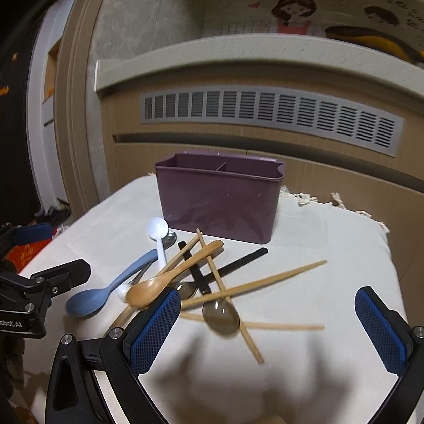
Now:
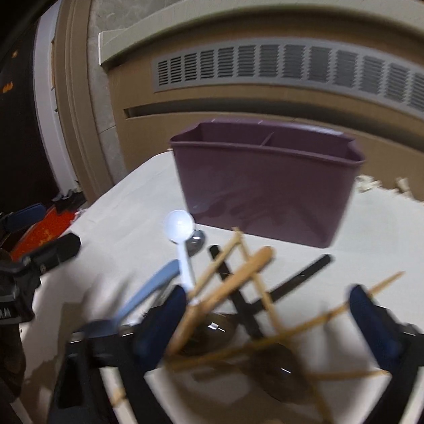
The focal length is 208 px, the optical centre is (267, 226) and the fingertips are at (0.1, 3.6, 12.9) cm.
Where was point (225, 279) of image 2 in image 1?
[186, 259]
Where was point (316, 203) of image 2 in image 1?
[255, 212]
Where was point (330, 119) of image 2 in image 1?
[275, 150]
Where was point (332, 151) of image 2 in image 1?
[267, 173]
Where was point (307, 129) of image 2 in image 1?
[251, 158]
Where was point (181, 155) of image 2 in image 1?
[162, 177]
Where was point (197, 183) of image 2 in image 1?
[172, 198]
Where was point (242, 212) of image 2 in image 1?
[204, 220]
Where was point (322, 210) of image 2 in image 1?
[259, 216]
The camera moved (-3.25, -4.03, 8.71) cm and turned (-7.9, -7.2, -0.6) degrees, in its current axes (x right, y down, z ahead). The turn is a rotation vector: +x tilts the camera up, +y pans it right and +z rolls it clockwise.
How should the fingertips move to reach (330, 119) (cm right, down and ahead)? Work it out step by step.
In image 1: (275, 150)
Lens distortion: too large to triangulate
Depth by eye: about 28.0 cm
Right of the camera: about 9.7 cm
Down from the camera: about -16.5 cm
From the fingertips = (right, down, depth) - fingertips = (9.7, -16.5, 28.0) - (0.1, 3.6, 12.9) = (9.6, -20.1, 15.1) cm
If I closed now, would that point be between the fingertips? no
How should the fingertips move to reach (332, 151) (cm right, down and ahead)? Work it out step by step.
In image 1: (267, 173)
Lens distortion: too large to triangulate
Depth by eye: about 22.1 cm
Right of the camera: about 7.5 cm
Down from the camera: about -8.7 cm
From the fingertips = (right, down, depth) - fingertips = (7.5, -8.7, 22.1) - (0.1, 3.6, 12.9) = (7.4, -12.3, 9.2) cm
If I closed now, would that point be between the fingertips? no
